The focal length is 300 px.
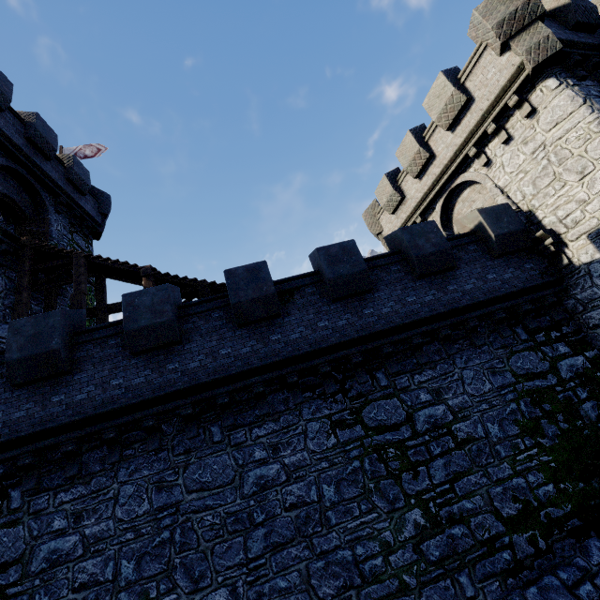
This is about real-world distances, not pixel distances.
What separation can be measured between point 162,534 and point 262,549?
8.07 feet

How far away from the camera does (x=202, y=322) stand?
29.7 feet

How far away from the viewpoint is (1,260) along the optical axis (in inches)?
442

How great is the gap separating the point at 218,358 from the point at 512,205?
11.8 metres

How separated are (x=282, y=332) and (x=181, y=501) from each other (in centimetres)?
500

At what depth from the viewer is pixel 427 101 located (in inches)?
508

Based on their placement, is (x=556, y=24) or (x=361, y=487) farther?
(x=556, y=24)

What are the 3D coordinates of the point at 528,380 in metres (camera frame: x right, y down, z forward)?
(6.99, 2.45, 9.18)

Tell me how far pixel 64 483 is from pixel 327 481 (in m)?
6.74

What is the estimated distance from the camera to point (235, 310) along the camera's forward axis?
28.8 feet

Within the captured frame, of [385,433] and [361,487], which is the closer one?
[361,487]

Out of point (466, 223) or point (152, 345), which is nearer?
point (152, 345)

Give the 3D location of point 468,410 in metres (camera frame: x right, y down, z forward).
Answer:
(4.91, 3.21, 8.75)

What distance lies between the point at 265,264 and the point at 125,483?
6.93 m

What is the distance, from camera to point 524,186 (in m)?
10.8

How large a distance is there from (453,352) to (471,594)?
5791 millimetres

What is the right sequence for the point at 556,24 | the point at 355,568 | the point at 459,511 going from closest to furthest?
the point at 355,568 → the point at 459,511 → the point at 556,24

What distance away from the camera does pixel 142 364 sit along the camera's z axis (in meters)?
8.47

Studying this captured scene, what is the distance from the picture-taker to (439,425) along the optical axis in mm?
8547

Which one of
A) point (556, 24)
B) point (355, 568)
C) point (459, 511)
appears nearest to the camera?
point (355, 568)

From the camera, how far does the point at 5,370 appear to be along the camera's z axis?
826 centimetres

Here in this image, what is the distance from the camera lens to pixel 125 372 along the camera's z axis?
835 centimetres

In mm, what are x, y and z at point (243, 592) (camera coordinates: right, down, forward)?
(-1302, 6725, 6887)
